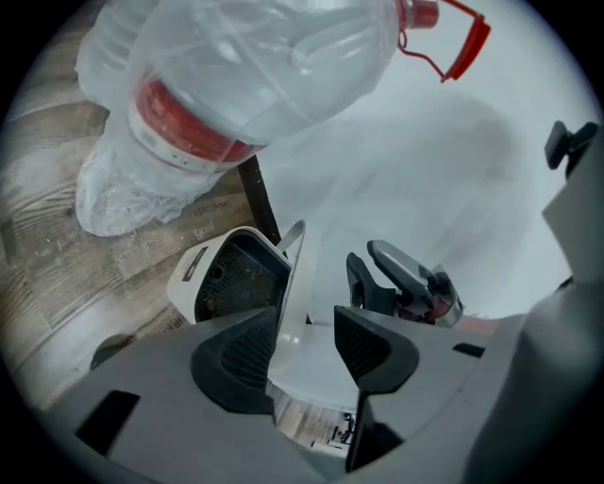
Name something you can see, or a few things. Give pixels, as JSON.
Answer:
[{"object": "container", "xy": [222, 280]}]

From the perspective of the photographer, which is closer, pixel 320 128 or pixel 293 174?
pixel 320 128

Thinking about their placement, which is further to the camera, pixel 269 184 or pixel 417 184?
pixel 269 184

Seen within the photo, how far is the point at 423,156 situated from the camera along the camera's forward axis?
249mm

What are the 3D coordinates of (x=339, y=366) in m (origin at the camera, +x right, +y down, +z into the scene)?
(0.118, 0.406, 0.366)

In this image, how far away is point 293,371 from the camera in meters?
0.38

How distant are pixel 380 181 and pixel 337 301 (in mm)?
397

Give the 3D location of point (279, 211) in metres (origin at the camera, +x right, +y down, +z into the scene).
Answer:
(-0.073, -0.094, 0.440)

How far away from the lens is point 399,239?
1.103ft

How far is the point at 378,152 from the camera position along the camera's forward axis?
28.6 centimetres

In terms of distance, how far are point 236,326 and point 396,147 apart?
42.0 cm

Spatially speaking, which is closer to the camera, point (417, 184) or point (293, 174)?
point (417, 184)

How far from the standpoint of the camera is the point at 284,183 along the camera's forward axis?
40.3 cm

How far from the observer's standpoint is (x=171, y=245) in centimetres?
24.1

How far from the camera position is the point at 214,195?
347 mm

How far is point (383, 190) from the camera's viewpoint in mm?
314

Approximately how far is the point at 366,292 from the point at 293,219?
32.6cm

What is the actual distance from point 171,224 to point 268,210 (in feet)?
0.92
